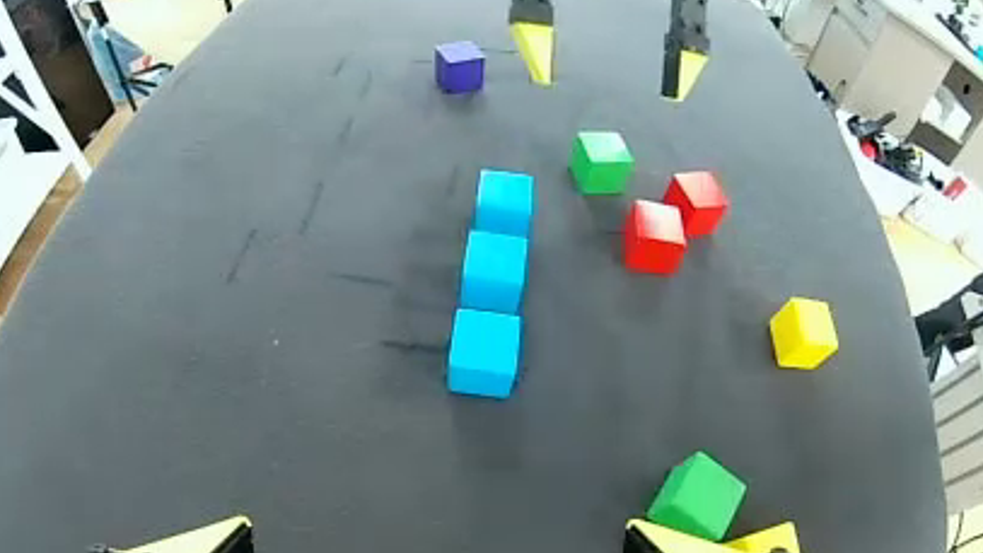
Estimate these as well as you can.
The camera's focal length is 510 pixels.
Report the depth value at the blue cube seen at (486, 341). Report lengths in centimetres. Use a full sentence.
=> The depth at the blue cube seen at (486, 341) is 22.9 cm.
The blue cube seen at (486, 341) — how wide is it in reality? Report lengths in centimetres. Use a full sentence.
=> To grasp the blue cube seen at (486, 341), the gripper must open about 3.1 cm.
